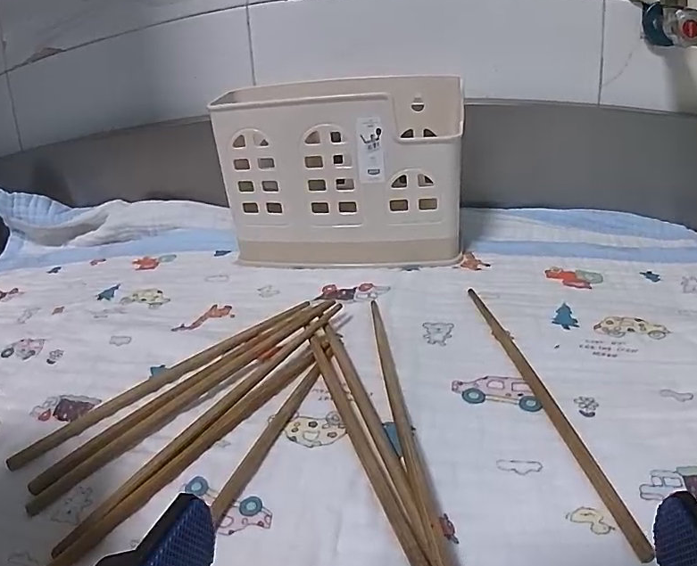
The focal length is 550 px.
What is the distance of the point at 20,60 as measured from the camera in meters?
0.535

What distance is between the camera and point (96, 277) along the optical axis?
1.615 ft

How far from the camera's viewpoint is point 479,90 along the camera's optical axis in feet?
1.579

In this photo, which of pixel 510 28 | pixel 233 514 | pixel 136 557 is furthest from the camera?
pixel 510 28

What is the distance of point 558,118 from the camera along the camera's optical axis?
1.507 feet

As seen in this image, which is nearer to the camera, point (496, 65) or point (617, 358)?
point (617, 358)

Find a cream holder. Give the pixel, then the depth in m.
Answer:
[343, 183], 0.415 m

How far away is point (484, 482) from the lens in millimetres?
243

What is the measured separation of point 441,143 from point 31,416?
0.345 metres

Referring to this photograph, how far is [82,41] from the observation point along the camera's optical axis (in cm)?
51.7

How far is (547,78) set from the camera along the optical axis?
1.516ft

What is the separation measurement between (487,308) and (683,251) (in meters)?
0.212

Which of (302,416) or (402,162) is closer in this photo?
(302,416)

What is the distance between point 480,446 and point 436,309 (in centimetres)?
13.0

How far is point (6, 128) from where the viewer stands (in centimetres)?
58.2

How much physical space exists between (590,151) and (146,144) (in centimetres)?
43.8

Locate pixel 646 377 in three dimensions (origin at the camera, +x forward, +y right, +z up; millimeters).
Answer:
(290, 177, -54)

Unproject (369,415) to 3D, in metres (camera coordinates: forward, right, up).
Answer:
(0.286, 0.010, -0.070)
